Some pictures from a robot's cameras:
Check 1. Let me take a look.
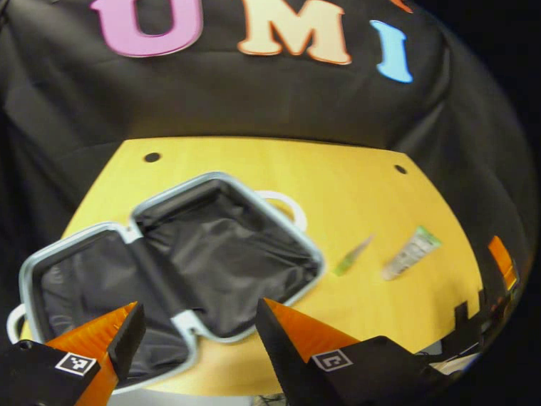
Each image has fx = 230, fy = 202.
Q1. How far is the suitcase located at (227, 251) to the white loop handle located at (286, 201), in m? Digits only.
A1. 0.168

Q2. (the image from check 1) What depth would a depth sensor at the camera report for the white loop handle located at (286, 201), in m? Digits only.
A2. 0.475

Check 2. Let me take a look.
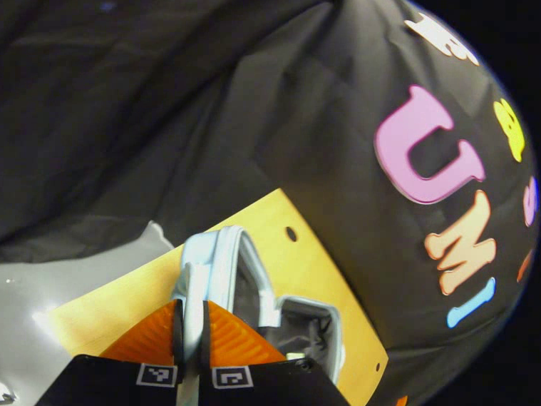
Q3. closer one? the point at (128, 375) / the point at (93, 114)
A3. point at (128, 375)

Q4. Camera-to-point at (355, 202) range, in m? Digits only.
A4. 0.650

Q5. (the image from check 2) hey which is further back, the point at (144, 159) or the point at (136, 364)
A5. point at (144, 159)

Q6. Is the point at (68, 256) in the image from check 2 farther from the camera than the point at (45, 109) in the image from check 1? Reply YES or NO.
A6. YES

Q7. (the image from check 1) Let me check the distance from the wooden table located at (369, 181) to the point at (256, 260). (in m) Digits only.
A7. 0.488

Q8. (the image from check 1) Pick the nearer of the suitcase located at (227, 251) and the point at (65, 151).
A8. suitcase located at (227, 251)

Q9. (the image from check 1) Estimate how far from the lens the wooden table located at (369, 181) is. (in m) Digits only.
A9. 0.683

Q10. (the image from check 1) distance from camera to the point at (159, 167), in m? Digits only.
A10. 0.582

